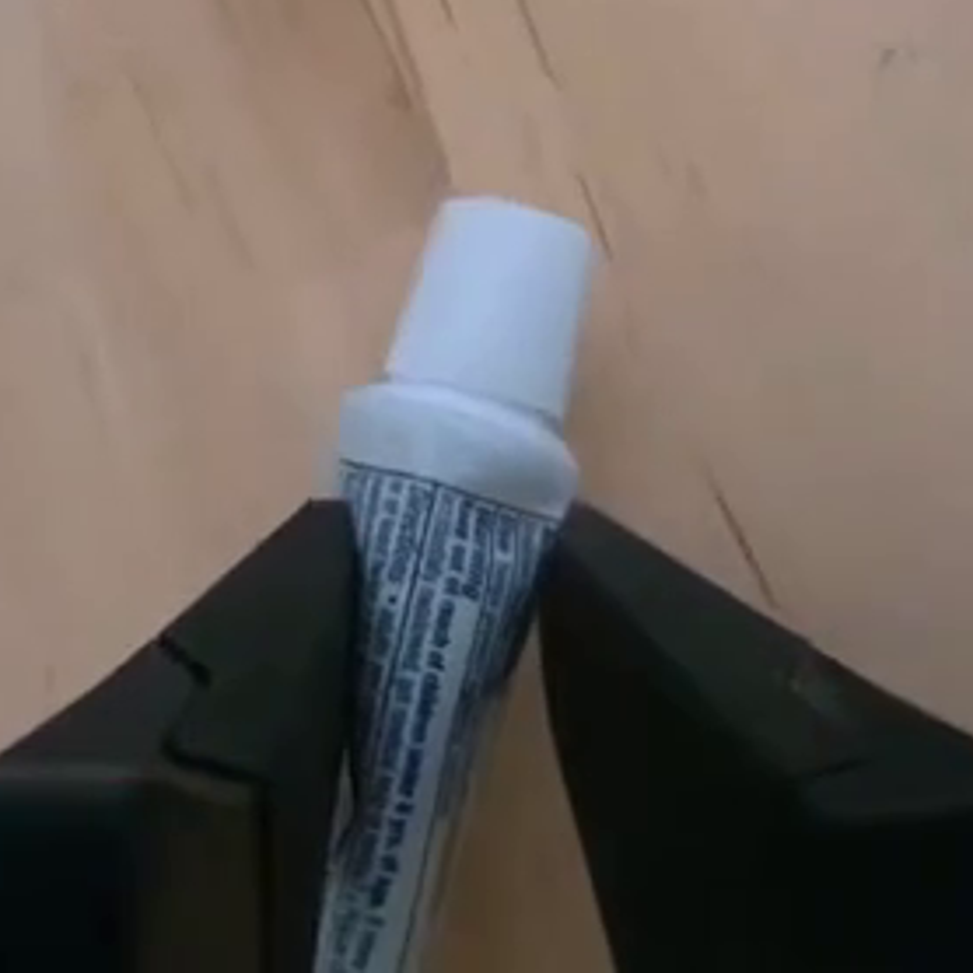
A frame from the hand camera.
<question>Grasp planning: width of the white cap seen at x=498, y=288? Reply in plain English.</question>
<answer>About 16 millimetres across.</answer>
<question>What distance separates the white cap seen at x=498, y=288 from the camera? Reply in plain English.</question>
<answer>Its depth is about 102 millimetres.</answer>
